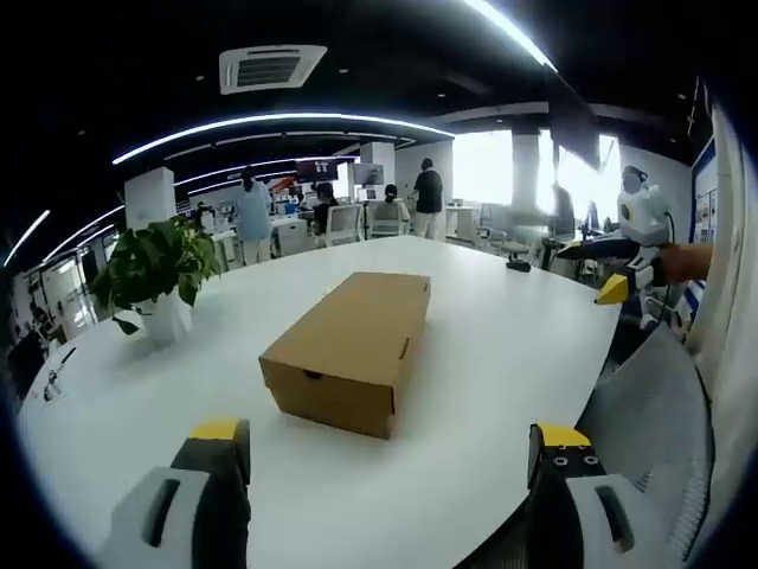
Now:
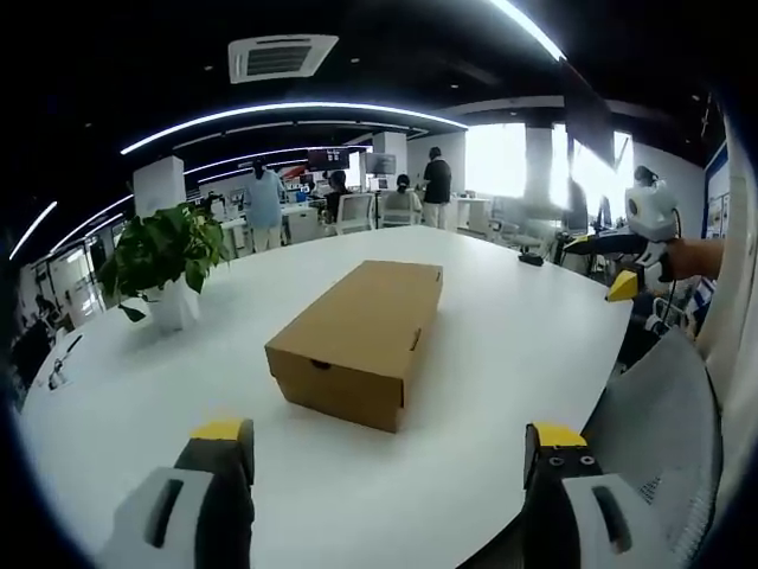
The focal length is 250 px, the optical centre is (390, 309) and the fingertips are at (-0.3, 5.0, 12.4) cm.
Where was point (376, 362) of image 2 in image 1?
[366, 371]
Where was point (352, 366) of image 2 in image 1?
[343, 376]
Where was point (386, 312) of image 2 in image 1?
[375, 322]
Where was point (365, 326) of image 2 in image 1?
[355, 337]
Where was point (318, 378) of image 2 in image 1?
[310, 388]
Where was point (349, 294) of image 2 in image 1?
[339, 306]
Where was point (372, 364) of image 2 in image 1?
[362, 373]
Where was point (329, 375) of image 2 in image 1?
[321, 384]
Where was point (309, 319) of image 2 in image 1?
[301, 331]
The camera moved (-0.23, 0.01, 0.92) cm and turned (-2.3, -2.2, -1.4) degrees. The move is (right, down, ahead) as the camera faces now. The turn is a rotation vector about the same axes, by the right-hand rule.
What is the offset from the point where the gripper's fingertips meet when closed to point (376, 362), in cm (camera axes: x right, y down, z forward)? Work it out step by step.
Match in image 1: (366, 371)
Lens distortion: small
Without the rotation = (366, 371) rotated by (2.3, 2.2, 1.4) degrees = (374, 360)
Disparity in x = 374 - 376 = -2 px, too small to triangulate
Estimated depth ≈ 22.4 cm
Right of the camera ≈ -1.3 cm
Down from the camera ≈ 4.9 cm
From the fingertips = (right, down, depth) - fingertips = (-1.3, 4.9, 22.4) - (-0.3, 5.0, 12.4) = (-1.0, -0.1, 10.0) cm
If I closed now, would that point be between the fingertips? no
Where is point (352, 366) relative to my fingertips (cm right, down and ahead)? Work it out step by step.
Match in image 1: (343, 376)
Lens distortion: small
Without the rotation = (343, 376) rotated by (2.3, 2.2, 1.4) degrees = (352, 364)
Disparity in y = 364 - 366 = -2 px, too small to triangulate
Estimated depth ≈ 21.9 cm
Right of the camera ≈ -3.5 cm
Down from the camera ≈ 5.1 cm
From the fingertips = (right, down, depth) - fingertips = (-3.5, 5.1, 21.9) - (-0.3, 5.0, 12.4) = (-3.2, 0.1, 9.5) cm
If I closed now, would that point be between the fingertips? no
